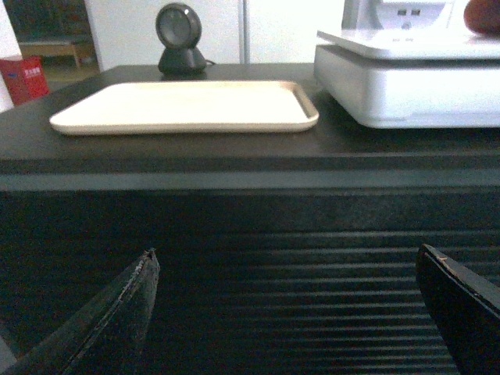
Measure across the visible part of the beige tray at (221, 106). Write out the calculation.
True span ≈ 31.2 cm
Opposite edges: (65, 108), (313, 105)
Apparent span = √((313 − 65)² + (108 − 105)²) = 248 px
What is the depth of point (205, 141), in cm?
32.6
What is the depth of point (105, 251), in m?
0.335
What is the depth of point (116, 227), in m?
0.321
